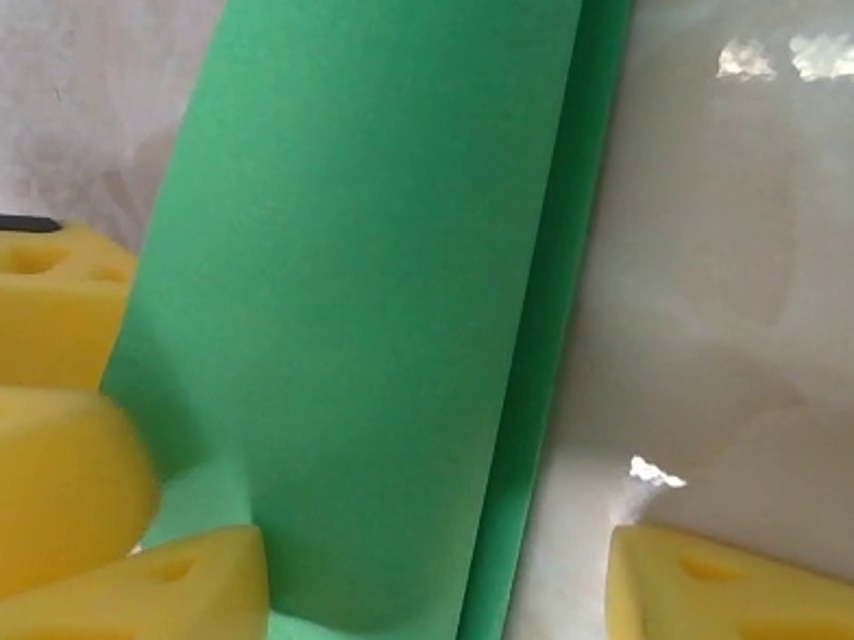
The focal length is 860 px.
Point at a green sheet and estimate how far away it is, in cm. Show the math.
Location: (362, 199)
Edge pixels: (171, 173), (579, 256)
Apparent span = √((579 − 171)² + (256 − 173)²) = 416 px
Actual span ≈ 4.1 cm
Distance from the camera = focal length × actual span ÷ apparent span = 860 × 4.1 ÷ 416 = 8.5 cm
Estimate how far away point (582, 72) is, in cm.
8.1
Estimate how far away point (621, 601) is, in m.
0.087
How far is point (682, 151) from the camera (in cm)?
7.8
